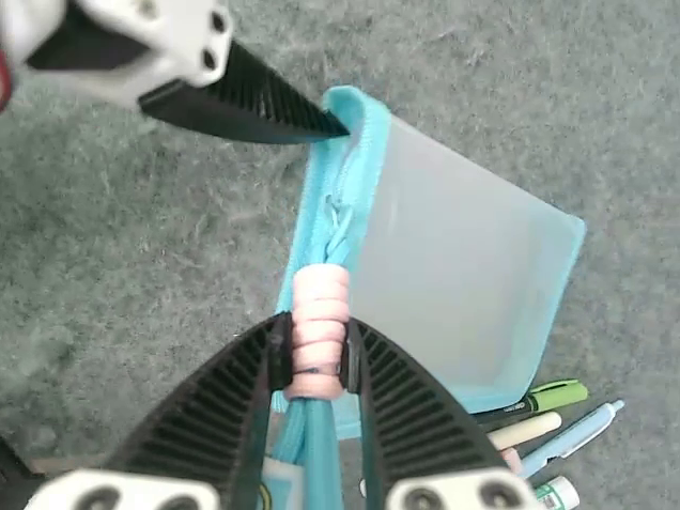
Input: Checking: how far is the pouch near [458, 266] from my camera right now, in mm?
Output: ~281 mm.
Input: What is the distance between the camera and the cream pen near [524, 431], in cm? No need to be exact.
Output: ~32 cm.
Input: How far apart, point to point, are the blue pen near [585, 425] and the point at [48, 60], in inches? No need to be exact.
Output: ~14 in.
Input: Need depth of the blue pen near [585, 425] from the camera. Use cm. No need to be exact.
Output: ~33 cm.
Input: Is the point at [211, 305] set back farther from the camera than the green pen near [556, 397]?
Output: No.
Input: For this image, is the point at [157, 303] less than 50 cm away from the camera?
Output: Yes.
